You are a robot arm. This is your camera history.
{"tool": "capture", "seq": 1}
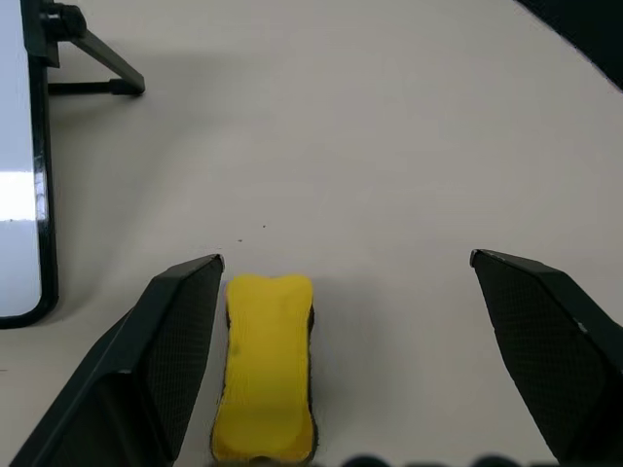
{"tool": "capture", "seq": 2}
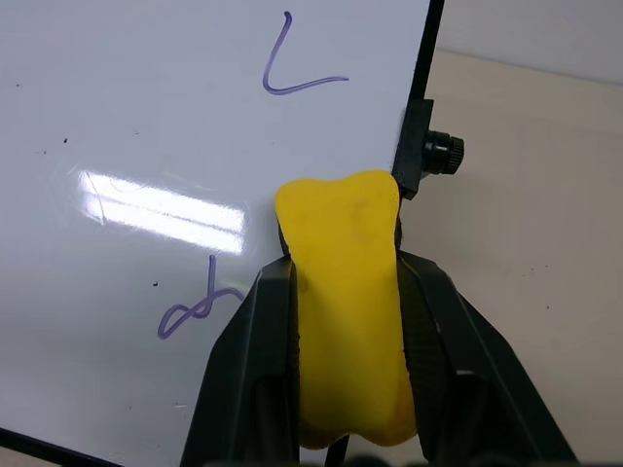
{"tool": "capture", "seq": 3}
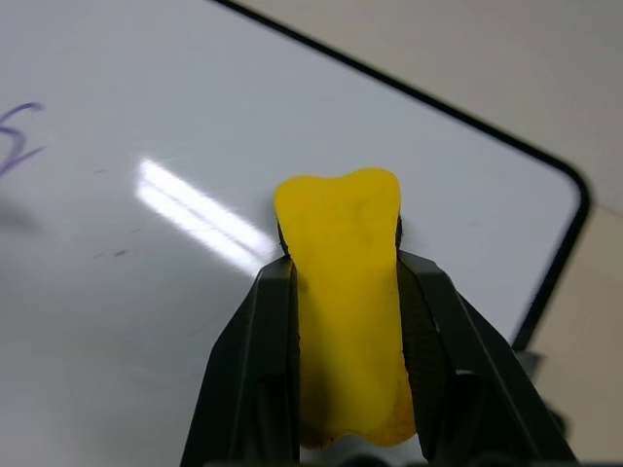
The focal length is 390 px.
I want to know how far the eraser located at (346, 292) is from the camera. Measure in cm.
9
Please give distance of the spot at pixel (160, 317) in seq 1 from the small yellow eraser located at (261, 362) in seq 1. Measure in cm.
8
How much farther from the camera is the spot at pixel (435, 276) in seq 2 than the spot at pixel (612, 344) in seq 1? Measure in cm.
2
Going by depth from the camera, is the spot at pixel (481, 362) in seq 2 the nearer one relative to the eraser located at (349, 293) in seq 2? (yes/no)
yes
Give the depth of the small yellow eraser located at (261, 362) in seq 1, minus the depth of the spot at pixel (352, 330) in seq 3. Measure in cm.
5
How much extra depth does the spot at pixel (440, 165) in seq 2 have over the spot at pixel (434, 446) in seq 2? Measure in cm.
6
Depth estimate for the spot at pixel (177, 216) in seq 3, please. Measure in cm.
12
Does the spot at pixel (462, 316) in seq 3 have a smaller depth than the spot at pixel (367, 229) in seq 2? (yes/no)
yes
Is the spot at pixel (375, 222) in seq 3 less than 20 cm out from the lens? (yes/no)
yes
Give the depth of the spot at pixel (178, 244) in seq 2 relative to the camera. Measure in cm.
12
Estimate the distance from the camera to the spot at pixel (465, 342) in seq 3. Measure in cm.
7
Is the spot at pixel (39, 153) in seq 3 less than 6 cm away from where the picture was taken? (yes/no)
no
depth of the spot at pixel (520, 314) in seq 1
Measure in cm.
8
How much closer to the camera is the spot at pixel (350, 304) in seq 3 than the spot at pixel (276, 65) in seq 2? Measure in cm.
4
